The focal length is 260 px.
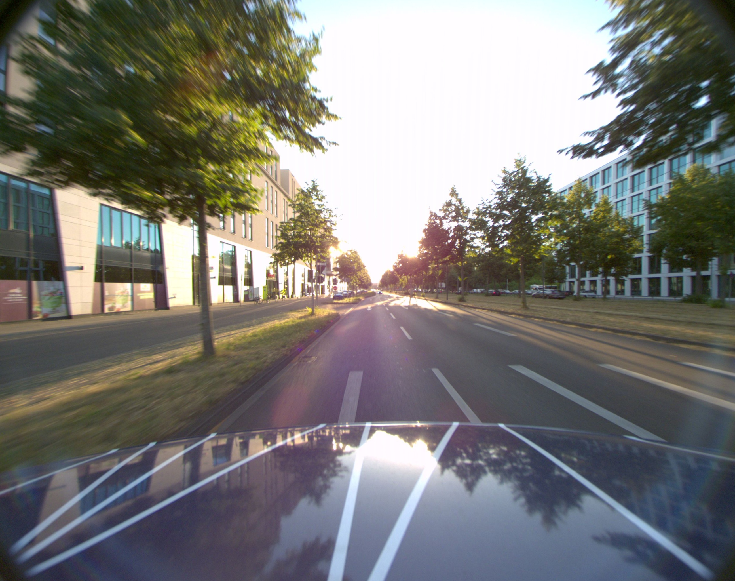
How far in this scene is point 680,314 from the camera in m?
13.0

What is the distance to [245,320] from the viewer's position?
51.4 feet

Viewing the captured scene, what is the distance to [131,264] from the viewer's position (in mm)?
17658

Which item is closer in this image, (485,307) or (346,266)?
(485,307)

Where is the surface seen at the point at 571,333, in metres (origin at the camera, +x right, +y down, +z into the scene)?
(6.71, 1.32, 8.54)

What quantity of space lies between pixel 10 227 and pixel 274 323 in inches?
488

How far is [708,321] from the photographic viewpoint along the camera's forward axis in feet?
34.0

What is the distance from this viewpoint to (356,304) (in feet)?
97.9

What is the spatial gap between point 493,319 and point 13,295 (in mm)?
22399

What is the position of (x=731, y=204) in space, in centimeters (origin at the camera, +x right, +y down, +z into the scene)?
(1947, -476, 1385)

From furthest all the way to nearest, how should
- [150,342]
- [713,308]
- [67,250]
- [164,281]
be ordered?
[164,281] → [713,308] → [67,250] → [150,342]

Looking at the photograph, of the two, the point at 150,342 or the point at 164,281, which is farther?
the point at 164,281

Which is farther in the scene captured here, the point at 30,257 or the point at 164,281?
the point at 164,281

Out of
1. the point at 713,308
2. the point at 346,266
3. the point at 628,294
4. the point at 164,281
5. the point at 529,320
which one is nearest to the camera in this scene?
the point at 529,320

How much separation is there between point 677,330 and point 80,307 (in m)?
26.7

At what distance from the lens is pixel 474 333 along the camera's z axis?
9.20 meters

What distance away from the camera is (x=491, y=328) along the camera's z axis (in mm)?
9947

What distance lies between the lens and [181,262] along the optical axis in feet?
72.3

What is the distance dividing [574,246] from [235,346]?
30.3m

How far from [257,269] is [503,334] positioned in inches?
1360

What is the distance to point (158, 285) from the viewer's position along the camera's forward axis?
1990 cm

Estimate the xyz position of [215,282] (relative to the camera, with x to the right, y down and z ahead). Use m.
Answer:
(-15.89, -1.14, 26.77)

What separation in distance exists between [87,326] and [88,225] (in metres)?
6.63
